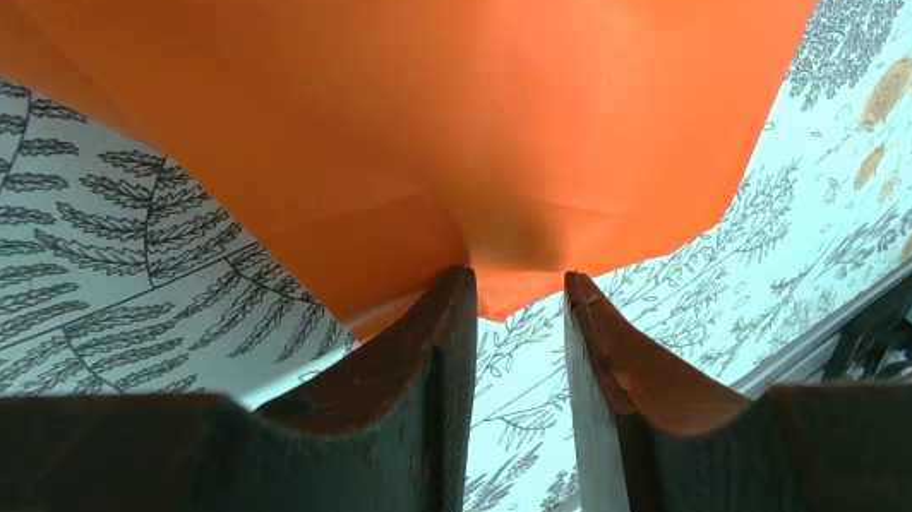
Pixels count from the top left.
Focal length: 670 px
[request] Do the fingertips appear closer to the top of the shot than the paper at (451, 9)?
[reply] No.
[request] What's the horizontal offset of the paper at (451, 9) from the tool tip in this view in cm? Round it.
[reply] 1 cm to the left, roughly.
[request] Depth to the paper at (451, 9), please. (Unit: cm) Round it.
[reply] The camera is 11 cm from the paper at (451, 9).
